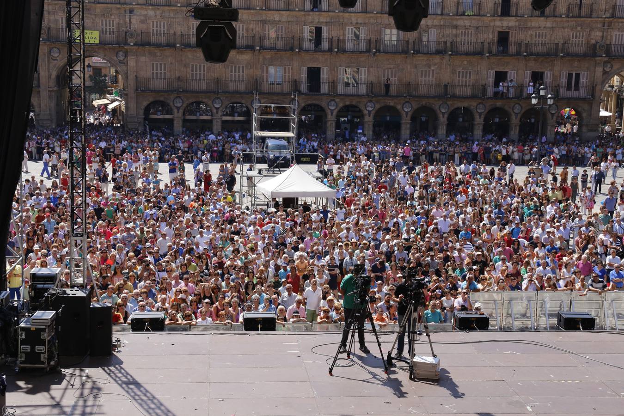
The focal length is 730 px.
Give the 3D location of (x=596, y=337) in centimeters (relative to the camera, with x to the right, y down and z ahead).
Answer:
(447, 202, 1147)

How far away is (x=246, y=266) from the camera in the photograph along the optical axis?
533 inches

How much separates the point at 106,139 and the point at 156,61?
23.1 feet

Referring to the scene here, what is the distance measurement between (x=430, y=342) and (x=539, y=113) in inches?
1553

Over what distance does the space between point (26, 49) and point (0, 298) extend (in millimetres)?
3286

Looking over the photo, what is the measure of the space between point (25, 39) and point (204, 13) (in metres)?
2.23

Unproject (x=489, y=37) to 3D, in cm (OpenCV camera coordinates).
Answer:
(1039, -996, 4278)

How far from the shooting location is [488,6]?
42.3m

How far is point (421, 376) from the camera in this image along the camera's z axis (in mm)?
9438

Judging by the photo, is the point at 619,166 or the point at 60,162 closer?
the point at 60,162

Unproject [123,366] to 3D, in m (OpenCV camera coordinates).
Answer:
(-2.47, 2.08, 9.59)

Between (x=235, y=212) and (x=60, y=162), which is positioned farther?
(x=60, y=162)

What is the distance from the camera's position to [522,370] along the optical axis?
992 cm

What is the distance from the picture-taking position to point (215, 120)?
1678 inches

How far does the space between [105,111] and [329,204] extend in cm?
3967

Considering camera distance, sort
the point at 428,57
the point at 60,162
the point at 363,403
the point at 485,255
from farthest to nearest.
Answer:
the point at 428,57, the point at 60,162, the point at 485,255, the point at 363,403

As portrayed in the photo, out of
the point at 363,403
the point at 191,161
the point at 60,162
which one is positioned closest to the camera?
the point at 363,403

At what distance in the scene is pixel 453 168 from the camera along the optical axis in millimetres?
26734

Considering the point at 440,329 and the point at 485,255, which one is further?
the point at 485,255

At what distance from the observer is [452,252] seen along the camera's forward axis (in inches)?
629

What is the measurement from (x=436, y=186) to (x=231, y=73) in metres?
21.4

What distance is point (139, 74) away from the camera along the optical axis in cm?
4159

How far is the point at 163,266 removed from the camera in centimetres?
1373
